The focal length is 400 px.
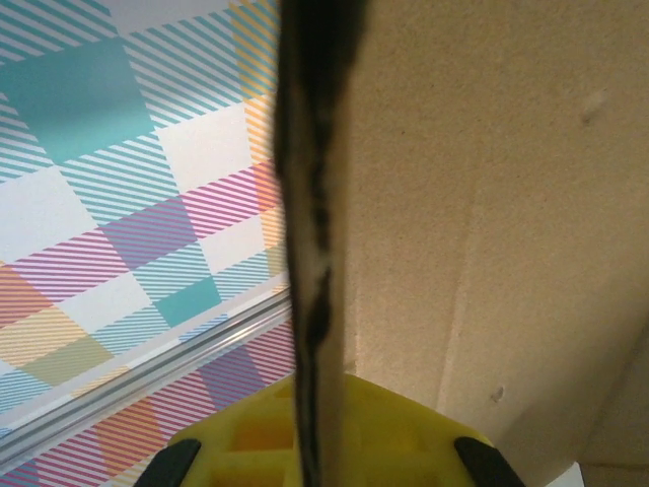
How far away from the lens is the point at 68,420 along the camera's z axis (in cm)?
61.2

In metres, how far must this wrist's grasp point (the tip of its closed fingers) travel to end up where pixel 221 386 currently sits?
0.633

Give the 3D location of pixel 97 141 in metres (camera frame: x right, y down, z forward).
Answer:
(-0.192, -0.089, 0.341)

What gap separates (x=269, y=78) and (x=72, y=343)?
0.422m

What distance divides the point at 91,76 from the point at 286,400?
321 mm

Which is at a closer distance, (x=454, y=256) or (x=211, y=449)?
(x=211, y=449)

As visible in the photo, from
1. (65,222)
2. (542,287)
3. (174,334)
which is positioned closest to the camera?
(542,287)

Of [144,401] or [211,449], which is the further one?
[144,401]

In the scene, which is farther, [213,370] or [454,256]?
[213,370]

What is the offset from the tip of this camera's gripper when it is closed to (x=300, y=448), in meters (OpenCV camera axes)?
(-0.004, -0.003, -0.031)

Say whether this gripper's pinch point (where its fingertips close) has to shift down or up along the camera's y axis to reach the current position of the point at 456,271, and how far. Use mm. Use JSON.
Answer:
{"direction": "up", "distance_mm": 25}

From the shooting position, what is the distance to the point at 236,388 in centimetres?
66.8

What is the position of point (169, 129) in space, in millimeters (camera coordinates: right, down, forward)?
(-140, -108, 371)

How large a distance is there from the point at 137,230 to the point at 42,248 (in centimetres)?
9.0

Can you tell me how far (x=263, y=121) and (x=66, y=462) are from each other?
0.591 m

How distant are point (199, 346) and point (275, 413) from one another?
65.9 centimetres

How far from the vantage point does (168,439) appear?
62.1cm

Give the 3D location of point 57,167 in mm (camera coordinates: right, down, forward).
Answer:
(-225, -66, 339)

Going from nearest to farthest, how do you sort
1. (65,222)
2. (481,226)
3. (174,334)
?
(481,226) → (65,222) → (174,334)

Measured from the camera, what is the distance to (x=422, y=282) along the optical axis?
0.147 metres

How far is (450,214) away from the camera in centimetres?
14.0

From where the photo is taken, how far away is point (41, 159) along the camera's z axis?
326mm

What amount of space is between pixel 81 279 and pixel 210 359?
0.304 m

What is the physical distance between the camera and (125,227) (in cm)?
42.7

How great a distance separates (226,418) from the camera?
70 mm

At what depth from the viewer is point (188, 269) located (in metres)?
0.538

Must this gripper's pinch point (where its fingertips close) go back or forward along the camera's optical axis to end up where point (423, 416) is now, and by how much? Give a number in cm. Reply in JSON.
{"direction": "back", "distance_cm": 2.3}
